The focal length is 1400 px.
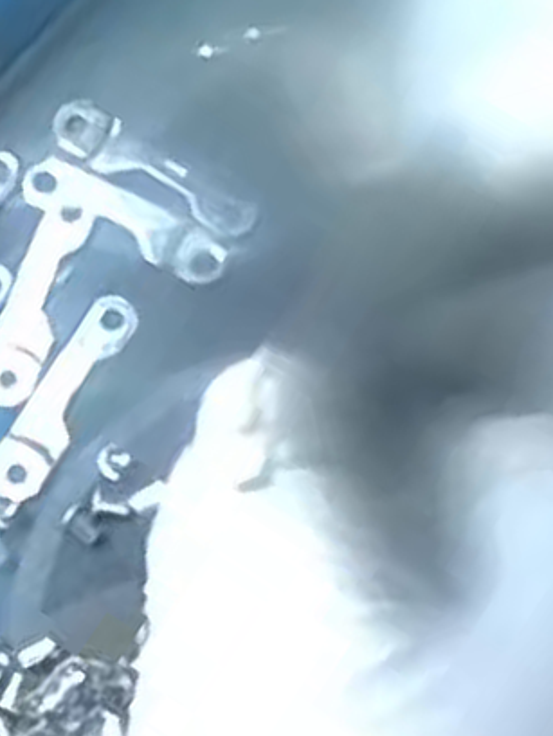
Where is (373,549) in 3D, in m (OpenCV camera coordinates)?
(0.013, 0.025, 0.194)

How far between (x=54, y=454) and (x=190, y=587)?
0.08m

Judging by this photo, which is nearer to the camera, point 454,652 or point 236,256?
point 454,652

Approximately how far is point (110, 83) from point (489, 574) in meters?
0.15

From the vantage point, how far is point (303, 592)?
0.632 ft

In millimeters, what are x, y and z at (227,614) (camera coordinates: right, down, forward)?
(-7, 36, 202)

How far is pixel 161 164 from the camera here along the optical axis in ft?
0.99

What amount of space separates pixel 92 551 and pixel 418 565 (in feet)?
0.32

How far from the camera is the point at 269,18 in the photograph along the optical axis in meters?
0.31

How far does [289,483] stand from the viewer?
0.20 metres

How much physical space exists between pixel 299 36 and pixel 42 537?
123mm

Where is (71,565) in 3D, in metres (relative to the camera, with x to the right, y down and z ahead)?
(-0.041, 0.039, 0.273)

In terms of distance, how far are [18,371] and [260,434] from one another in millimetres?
96

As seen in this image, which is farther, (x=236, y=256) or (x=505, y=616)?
(x=236, y=256)

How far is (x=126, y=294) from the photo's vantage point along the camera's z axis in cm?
29.1

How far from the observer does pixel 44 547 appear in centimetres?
27.3

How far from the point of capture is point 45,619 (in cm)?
26.9

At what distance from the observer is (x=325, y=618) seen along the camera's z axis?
0.19 metres

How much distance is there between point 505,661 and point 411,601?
1.5 centimetres

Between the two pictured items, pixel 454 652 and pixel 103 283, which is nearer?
pixel 454 652

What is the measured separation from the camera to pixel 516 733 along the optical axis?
0.18m
